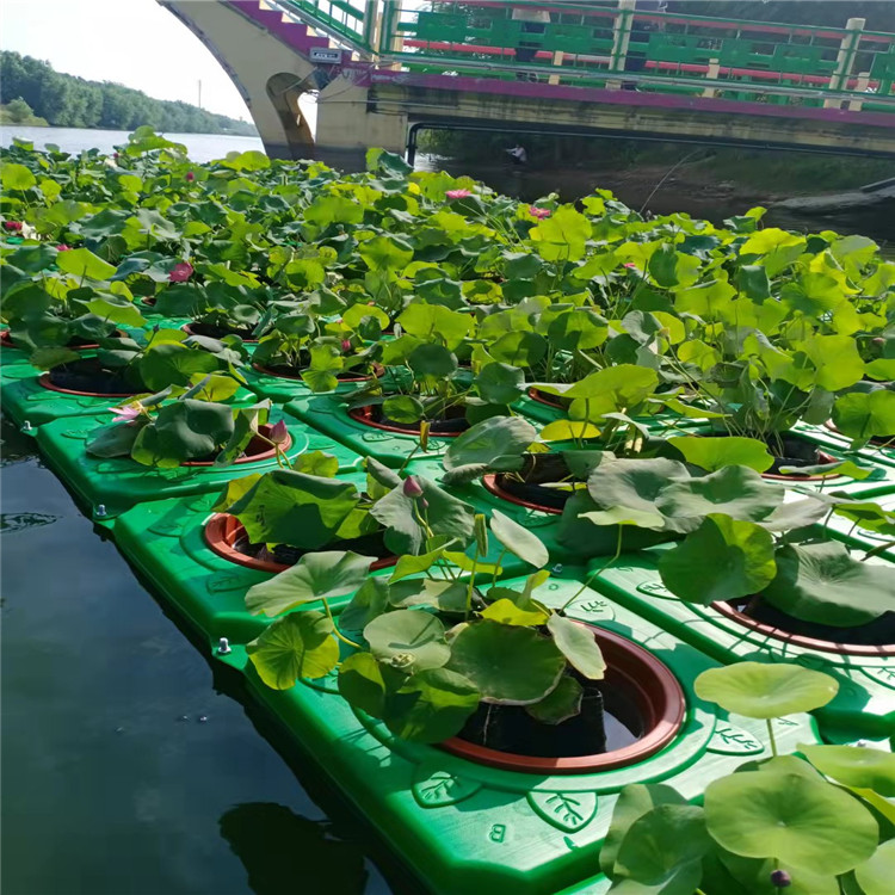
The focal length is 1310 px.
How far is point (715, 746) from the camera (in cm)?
160.0
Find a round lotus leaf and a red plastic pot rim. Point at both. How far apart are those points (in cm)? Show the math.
Round lotus leaf: pixel (790, 821), depth ~ 122.7 cm
Red plastic pot rim: pixel (644, 693), depth ~ 173.4 cm
Gap in the image plane ~ 6.5 cm
Depth gap = 173.4 - 122.7 = 50.7 cm
Distance = sqrt(gap in the image plane**2 + depth gap**2) = sqrt(6.5**2 + 50.7**2) = 51.1 cm
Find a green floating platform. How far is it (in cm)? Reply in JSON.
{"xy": [207, 569], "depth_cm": 199.4}
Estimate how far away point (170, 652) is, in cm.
189.5
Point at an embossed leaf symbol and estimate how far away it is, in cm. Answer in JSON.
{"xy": [442, 788], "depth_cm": 152.2}
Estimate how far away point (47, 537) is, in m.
2.239
